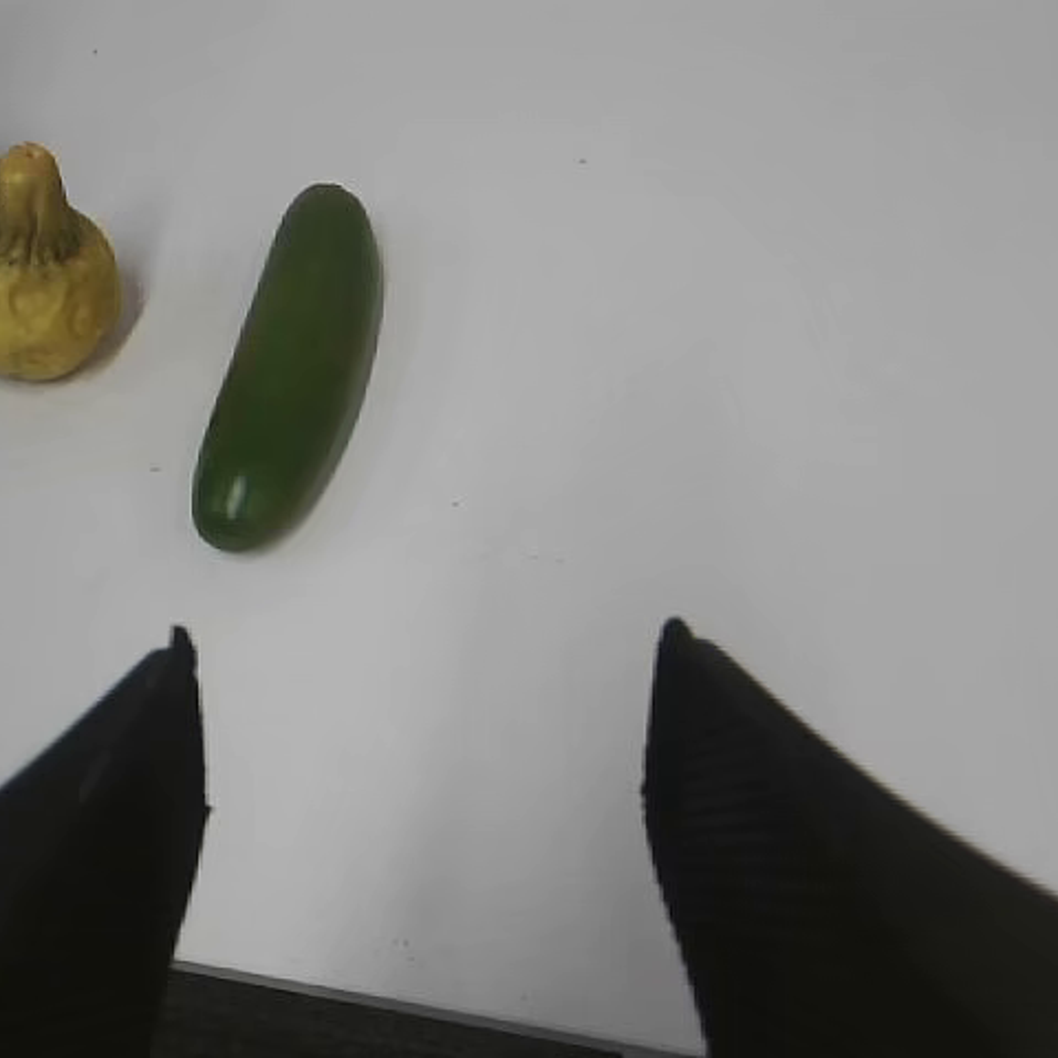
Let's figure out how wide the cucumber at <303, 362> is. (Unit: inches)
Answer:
2.1 inches
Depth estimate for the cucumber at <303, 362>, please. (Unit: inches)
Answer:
15.6 inches
